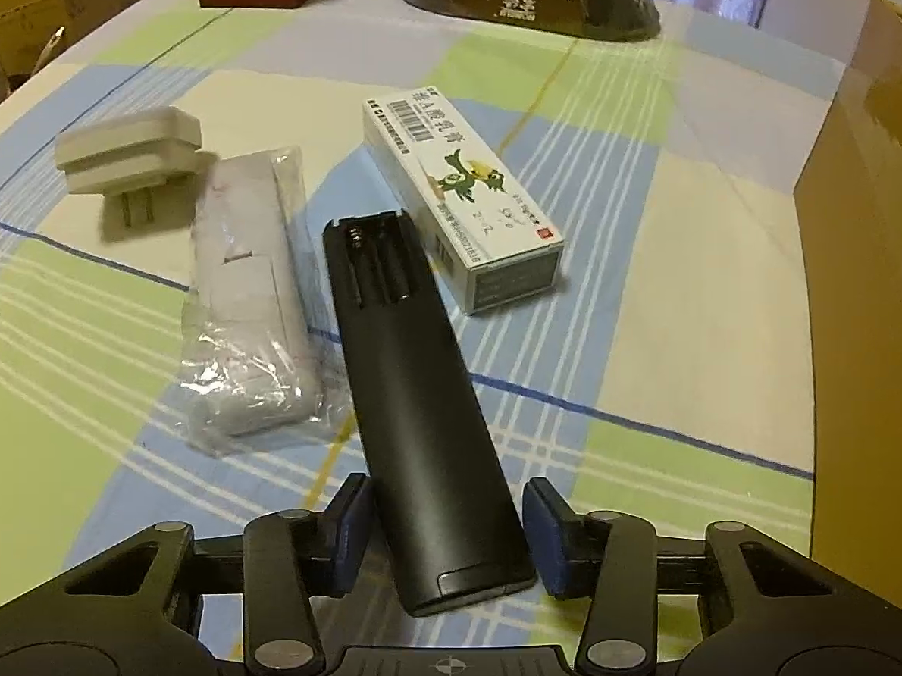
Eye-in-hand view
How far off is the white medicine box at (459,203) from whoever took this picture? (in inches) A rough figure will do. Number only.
8
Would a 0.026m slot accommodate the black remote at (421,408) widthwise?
no
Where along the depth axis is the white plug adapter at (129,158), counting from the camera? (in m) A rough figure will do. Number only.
0.21
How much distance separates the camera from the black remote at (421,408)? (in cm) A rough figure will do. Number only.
18
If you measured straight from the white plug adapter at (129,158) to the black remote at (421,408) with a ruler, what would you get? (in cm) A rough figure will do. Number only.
17
